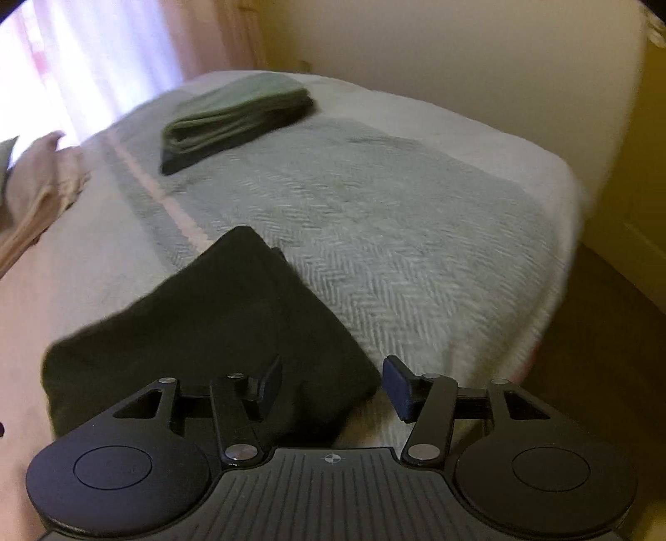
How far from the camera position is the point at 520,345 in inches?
8.87

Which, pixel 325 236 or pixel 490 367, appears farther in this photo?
pixel 325 236

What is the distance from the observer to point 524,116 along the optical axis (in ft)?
3.129

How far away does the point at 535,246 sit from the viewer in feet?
0.853

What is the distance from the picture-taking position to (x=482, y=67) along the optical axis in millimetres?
942

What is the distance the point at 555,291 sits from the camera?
0.245m

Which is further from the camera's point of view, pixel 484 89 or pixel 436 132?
pixel 484 89

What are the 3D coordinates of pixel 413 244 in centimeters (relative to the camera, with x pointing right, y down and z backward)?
(8.2, -4.0, -28.7)

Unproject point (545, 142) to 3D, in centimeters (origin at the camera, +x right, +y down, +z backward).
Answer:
(90.5, -59.6, -94.8)

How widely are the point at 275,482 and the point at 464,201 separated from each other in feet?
1.136

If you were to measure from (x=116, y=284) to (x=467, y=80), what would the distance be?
1445 millimetres

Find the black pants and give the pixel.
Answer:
(216, 333)

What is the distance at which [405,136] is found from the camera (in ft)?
1.462

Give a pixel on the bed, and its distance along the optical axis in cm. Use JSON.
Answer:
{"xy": [396, 233], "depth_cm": 30.5}

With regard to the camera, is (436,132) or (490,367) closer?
(490,367)

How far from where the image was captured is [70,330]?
32.6 cm

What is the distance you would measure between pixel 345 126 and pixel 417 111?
0.500 ft

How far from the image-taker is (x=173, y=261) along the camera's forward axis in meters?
0.366

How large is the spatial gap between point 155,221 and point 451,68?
4.424 feet
